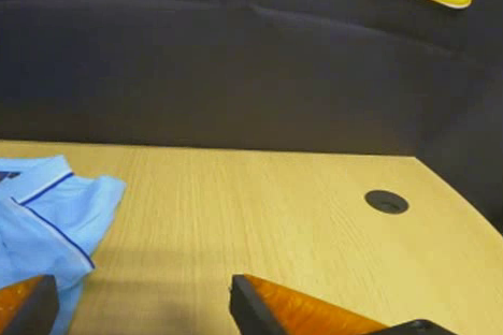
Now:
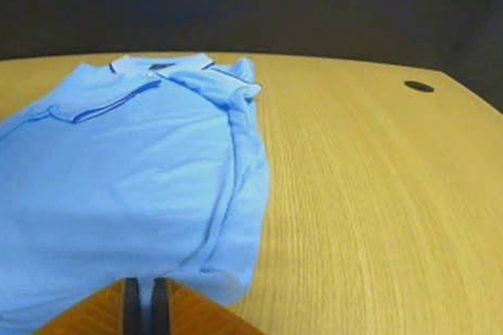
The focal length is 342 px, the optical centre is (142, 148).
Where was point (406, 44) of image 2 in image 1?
[376, 119]
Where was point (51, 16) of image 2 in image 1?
out of view
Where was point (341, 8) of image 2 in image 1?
[282, 71]
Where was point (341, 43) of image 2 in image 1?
[279, 123]
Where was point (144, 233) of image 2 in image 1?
out of view
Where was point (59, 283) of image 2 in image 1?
out of view
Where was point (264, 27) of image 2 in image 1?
[160, 103]
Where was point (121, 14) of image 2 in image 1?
out of view
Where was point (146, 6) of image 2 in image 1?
out of view
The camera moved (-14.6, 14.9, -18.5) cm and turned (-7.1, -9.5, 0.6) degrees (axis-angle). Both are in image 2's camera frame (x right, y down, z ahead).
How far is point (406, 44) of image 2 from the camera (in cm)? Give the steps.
Match in image 1: (376, 119)
Lens distortion: too large to triangulate
Depth by eye ≈ 54.6 cm
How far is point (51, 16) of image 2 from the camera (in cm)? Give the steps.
Match in image 1: out of view, so can't triangulate
Depth by eye ≈ 65.3 cm
